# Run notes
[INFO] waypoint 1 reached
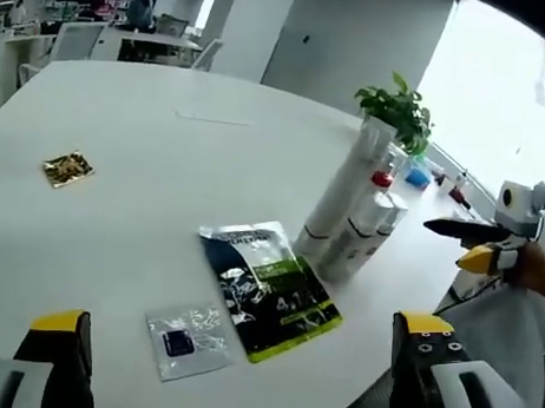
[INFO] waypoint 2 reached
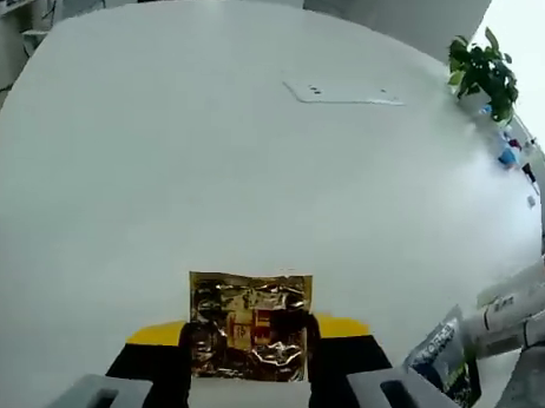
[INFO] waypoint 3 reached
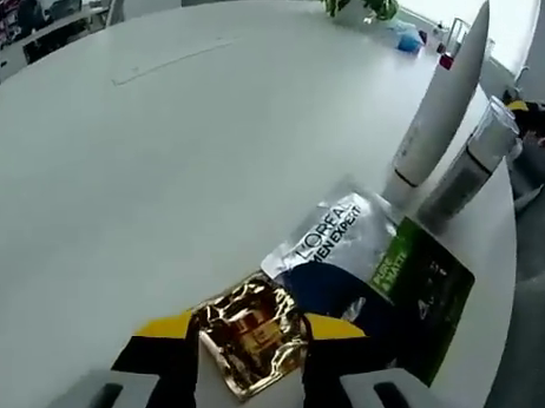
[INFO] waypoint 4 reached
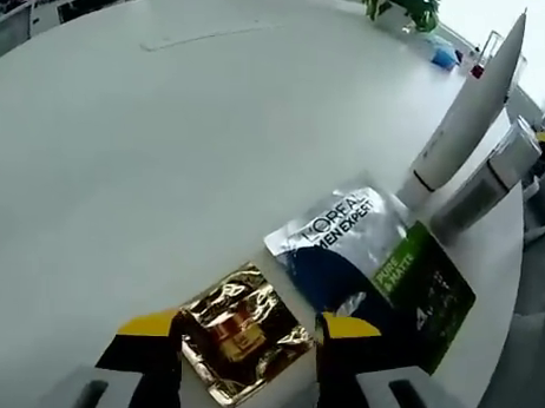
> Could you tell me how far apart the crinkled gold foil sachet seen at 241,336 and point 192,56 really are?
Approximately 0.329 m.
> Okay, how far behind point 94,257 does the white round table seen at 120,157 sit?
Depth difference is 0.045 m.
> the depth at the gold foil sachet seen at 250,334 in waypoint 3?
About 0.130 m from the camera.
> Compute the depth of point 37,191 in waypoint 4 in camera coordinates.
0.137 m or so.
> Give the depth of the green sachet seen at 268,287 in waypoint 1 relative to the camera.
I'd estimate 0.251 m.
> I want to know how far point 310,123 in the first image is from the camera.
The depth is 0.882 m.
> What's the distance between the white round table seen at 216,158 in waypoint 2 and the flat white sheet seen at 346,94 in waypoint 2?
roughly 0.276 m
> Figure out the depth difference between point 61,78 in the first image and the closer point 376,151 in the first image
0.221 m more distance.
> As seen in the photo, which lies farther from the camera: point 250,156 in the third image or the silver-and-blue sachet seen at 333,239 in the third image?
Looks like point 250,156 in the third image.
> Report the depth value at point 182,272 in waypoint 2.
Close to 0.176 m.
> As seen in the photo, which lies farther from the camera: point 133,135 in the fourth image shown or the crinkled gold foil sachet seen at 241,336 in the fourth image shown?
Point 133,135 in the fourth image shown, it's more distant.
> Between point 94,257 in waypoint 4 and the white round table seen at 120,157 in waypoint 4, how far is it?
They're about 0.086 m apart.
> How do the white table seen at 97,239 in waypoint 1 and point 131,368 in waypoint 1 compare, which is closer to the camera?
Point 131,368 in waypoint 1 is the nearer one.
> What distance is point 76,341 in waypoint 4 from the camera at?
I'd estimate 0.094 m.
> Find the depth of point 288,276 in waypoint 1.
0.272 m from the camera.
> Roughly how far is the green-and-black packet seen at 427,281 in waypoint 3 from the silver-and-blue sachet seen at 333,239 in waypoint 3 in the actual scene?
Straight line: 0.086 m.
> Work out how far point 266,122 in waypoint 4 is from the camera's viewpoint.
That's 0.221 m.
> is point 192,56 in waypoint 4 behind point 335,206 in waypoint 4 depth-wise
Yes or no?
Yes.
